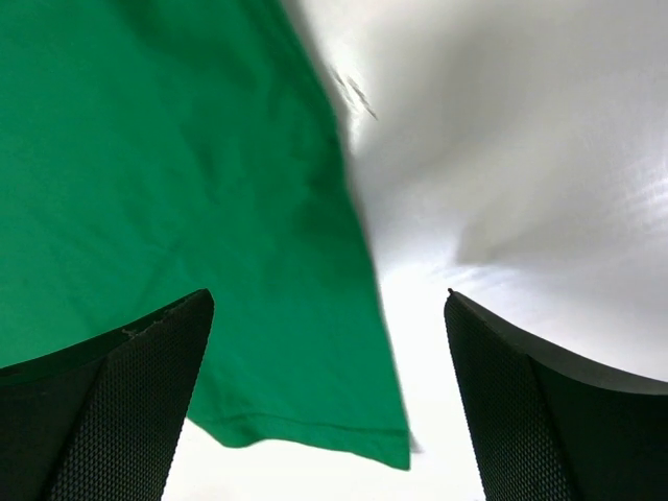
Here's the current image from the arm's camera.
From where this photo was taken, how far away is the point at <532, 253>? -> The point at <532, 253> appears at a camera distance of 5.8 inches.
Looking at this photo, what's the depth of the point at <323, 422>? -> The distance from the camera to the point at <323, 422> is 9.3 inches.
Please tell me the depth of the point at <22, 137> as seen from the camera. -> The point at <22, 137> is at a depth of 8.0 inches.
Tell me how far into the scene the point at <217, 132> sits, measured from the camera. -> The point at <217, 132> appears at a camera distance of 6.5 inches.
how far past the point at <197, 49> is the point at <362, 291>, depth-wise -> The point at <362, 291> sits deeper in the scene than the point at <197, 49>, by 1.2 inches.
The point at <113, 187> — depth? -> Relative to the camera, the point at <113, 187> sits at a depth of 7.9 inches.
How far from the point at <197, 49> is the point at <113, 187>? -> In the real scene, the point at <113, 187> and the point at <197, 49> are separated by 3.4 inches, point to point.
